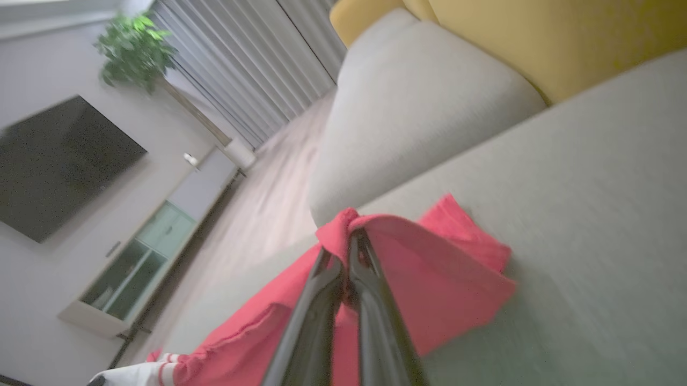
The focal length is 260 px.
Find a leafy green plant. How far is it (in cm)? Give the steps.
Pixel: (134, 47)
Endpoints: (108, 84), (156, 27)
Size in pixels = sqrt((156 - 108)^2 + (84 - 27)^2) = 75 px
Physical size: about 78.6 cm
Distance = focal length * physical size / size in pixels = 260 * 78.6 / 75 = 272.5 cm
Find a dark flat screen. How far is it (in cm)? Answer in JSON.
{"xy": [53, 166], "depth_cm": 189.9}
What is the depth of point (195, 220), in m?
2.43
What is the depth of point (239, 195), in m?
2.81
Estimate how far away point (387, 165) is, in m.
0.58
